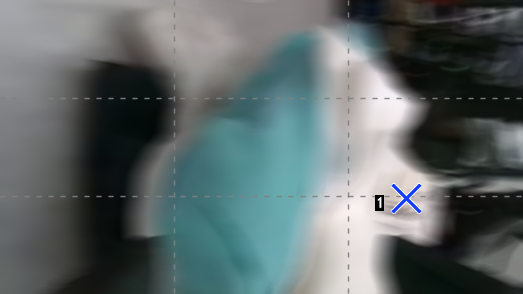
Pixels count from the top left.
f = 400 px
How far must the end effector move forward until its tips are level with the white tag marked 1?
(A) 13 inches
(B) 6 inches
(B)
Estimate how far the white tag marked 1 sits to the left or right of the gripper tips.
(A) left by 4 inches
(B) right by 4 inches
(B)
